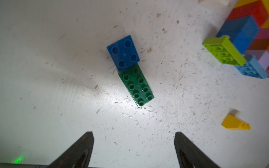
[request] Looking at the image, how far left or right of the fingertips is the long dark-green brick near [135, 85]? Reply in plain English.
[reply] Compared with the fingertips, the long dark-green brick near [135, 85] sits off to the side by 0.003 m right.
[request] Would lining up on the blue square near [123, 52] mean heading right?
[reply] No.
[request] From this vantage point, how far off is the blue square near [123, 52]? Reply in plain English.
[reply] The distance from the camera to the blue square near [123, 52] comes out to 0.116 m.
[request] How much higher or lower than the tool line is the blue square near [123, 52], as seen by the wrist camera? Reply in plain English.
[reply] According to the wrist camera, the blue square near [123, 52] sits relative to the claw's center line at 0.068 m up.
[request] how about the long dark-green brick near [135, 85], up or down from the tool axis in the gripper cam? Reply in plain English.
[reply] To be aimed dead at the long dark-green brick near [135, 85], I should move in my camera view up.
